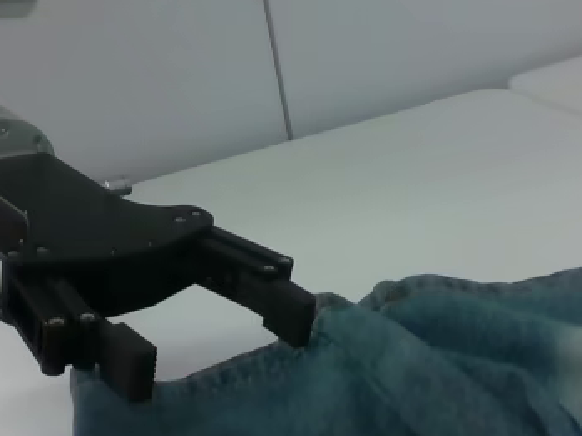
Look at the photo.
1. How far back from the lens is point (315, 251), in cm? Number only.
66.9
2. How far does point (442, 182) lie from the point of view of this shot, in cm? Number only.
73.7
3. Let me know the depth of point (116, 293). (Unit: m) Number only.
0.372
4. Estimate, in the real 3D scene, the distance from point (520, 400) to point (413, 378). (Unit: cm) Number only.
5.9
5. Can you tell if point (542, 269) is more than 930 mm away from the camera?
Nope.
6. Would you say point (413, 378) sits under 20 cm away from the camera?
Nope.
